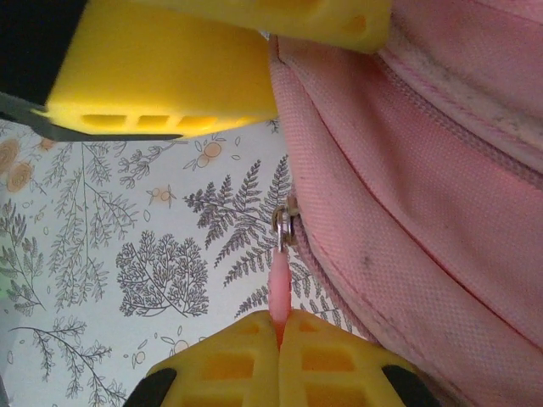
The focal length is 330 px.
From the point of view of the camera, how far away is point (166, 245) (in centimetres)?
20.2

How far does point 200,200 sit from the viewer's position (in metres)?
0.207

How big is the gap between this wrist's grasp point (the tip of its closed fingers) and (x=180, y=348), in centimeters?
10.4

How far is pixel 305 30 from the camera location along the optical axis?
0.189 ft

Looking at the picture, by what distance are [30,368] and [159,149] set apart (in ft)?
0.520

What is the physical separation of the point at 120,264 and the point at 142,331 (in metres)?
0.047

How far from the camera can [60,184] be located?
25.7 centimetres

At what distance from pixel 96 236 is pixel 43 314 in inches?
2.29

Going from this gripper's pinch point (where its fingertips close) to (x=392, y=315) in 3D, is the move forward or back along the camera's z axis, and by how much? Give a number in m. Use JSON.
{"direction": "back", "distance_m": 0.019}

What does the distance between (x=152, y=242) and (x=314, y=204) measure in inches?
6.00

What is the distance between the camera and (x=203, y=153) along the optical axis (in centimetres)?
22.1

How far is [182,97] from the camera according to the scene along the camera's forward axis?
0.258 feet

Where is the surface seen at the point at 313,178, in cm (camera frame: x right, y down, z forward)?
(1.0, -0.6, 8.3)

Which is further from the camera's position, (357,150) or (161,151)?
(161,151)

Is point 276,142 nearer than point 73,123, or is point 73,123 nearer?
point 73,123

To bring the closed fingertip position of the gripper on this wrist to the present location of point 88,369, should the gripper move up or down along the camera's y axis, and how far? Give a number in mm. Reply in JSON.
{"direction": "down", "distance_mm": 59}

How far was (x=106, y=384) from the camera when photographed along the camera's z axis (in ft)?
0.590

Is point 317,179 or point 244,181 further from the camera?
point 244,181

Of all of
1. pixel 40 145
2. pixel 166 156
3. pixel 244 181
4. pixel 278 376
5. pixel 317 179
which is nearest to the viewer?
pixel 278 376

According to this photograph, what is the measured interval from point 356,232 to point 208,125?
0.051 metres

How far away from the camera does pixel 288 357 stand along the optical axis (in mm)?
66

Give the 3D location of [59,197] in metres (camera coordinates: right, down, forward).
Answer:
(-0.164, -0.004, 0.251)

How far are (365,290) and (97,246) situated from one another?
0.200m

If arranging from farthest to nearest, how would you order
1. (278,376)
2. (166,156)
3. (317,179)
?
(166,156) > (317,179) > (278,376)

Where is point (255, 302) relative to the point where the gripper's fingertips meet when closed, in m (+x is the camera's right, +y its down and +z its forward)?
(-0.011, 0.015, 0.077)

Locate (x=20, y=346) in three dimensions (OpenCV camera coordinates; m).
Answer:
(-0.161, 0.091, 0.209)

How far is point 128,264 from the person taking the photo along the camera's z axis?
0.206m
